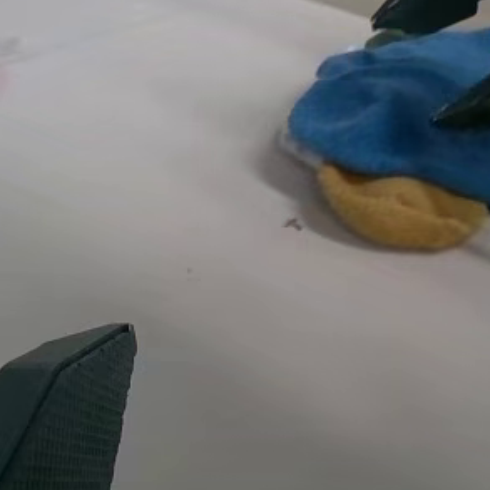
Can you tell how far the mustard-yellow sock at pixel (403,211) is from the camera? -> about 0.252 m
Tell me how long the mustard-yellow sock at pixel (403,211) is, end to end. -> about 0.064 m
